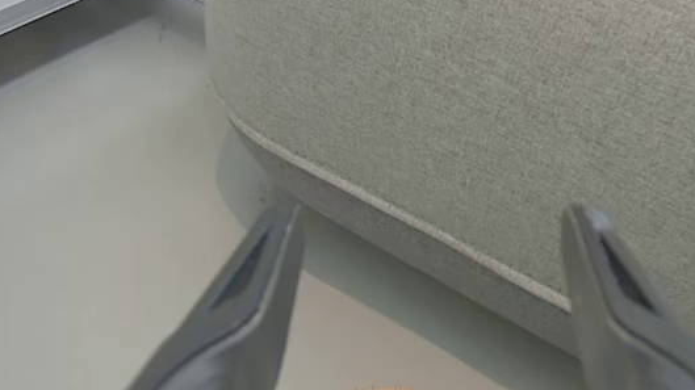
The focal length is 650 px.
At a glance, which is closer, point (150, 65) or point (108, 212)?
point (108, 212)

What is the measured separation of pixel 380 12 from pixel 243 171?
0.893ft

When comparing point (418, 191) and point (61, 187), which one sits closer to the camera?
point (418, 191)

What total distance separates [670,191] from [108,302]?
35.7cm

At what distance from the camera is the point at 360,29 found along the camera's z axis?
0.310 meters

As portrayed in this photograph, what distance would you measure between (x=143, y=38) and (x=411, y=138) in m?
0.421

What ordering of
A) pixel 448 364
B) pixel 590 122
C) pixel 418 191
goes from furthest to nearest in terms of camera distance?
1. pixel 448 364
2. pixel 418 191
3. pixel 590 122

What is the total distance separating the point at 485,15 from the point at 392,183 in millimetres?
117

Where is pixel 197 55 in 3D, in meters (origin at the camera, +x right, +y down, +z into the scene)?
(-0.145, -0.138, 0.644)

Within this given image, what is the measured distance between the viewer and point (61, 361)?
16.17 inches

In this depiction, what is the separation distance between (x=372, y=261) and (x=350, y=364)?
89 millimetres

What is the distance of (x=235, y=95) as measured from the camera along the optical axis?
39.6 centimetres

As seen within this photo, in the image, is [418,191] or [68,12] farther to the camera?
[68,12]

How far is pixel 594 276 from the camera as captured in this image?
88 millimetres

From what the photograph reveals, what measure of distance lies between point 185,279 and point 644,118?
0.327 meters

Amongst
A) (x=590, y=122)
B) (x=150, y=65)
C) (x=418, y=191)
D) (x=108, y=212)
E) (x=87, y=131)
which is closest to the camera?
(x=590, y=122)

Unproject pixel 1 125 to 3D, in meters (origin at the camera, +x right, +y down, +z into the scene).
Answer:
(-0.282, -0.058, 0.549)

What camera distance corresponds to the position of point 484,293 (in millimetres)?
386

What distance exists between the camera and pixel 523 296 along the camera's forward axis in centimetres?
35.4

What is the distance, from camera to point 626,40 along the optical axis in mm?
245

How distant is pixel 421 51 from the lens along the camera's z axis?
0.972 ft

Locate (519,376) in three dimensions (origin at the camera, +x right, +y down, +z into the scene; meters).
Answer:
(0.119, 0.125, 0.430)

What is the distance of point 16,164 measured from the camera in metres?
0.521
